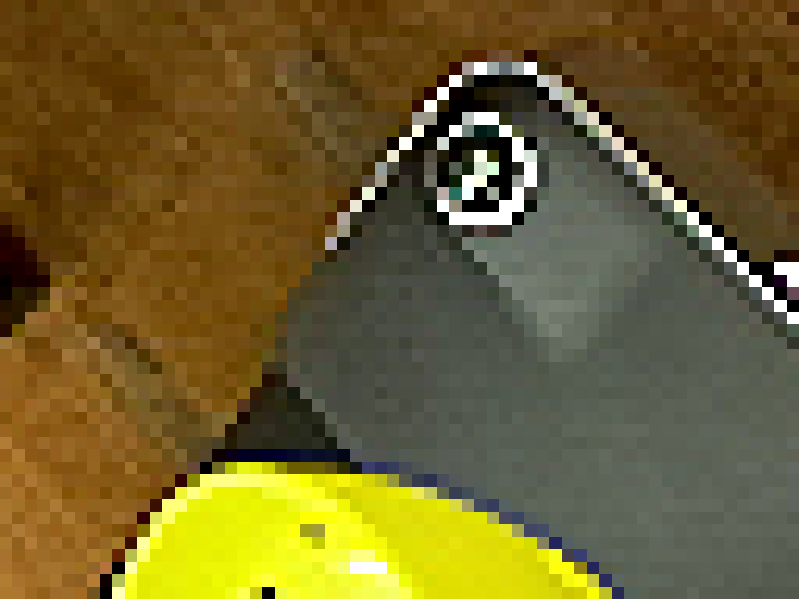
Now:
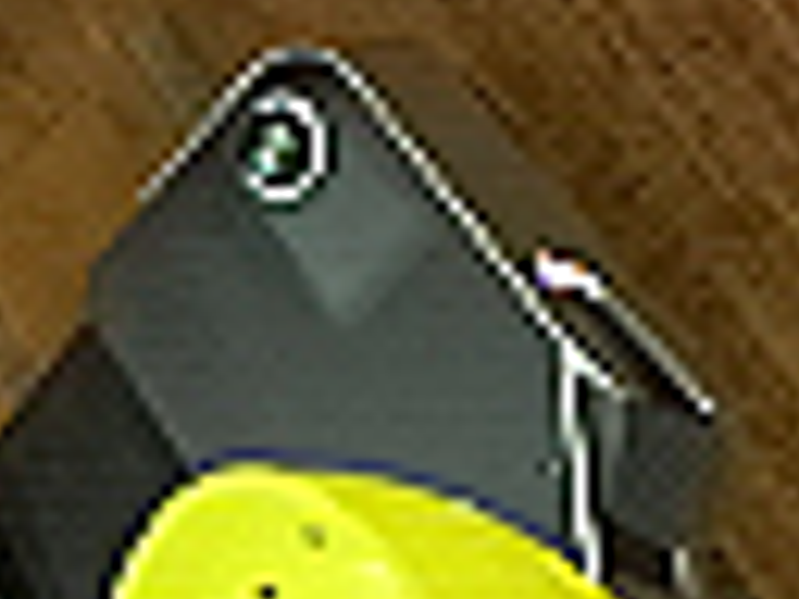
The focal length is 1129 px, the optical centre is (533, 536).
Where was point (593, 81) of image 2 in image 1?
[776, 56]
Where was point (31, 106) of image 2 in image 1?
[178, 151]
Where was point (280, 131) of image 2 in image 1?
[482, 154]
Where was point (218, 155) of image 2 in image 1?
[410, 185]
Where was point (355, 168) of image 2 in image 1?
[567, 185]
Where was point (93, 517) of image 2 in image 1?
hidden
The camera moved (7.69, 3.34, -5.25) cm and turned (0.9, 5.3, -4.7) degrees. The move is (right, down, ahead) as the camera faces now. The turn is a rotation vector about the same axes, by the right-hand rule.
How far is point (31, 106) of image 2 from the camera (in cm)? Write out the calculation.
Same point in image 1: (178, 151)
Lens distortion: small
Corrected for the turn = (178, 151) rotated by (-0.9, -5.3, 4.7) degrees = (95, 126)
Parallax in x = 95 - 31 = 64 px
Pixels from centre = 95 - 533 = -438 px
Depth = (focal length * move right - pixels from centre * move ahead) / parallax = (1129 * 7.69 - (-438) * (-5.25)) / 64 = (8682.01 - 2299.5) / 64 = 6382.51 / 64 = 99.7 cm
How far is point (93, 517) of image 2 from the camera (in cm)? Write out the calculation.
Same point in image 1: hidden, so can't triangulate
Estimated depth ~ 76.0 cm
